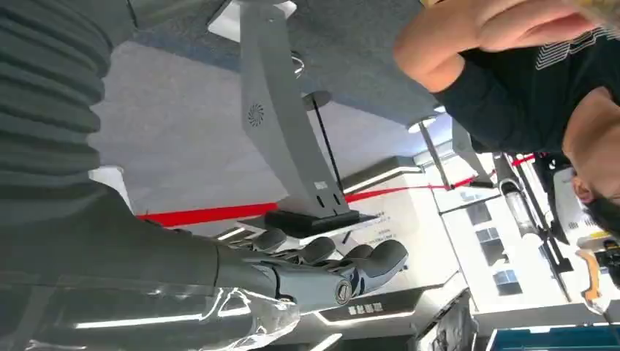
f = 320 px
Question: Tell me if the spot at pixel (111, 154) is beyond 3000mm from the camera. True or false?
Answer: false

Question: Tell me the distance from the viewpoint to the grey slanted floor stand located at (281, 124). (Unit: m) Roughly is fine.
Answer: The depth of the grey slanted floor stand located at (281, 124) is 1.16m.

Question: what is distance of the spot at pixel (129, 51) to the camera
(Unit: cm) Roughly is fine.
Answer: From where the picture was taken, the spot at pixel (129, 51) is about 141cm away.

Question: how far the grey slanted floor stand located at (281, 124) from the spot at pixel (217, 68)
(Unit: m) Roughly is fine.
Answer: The distance of the grey slanted floor stand located at (281, 124) from the spot at pixel (217, 68) is about 0.78m.

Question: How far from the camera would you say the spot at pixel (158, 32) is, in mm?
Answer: The spot at pixel (158, 32) has a depth from the camera of 1353mm.

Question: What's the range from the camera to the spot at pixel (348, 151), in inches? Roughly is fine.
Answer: The estimated depth of the spot at pixel (348, 151) from the camera is 159in.

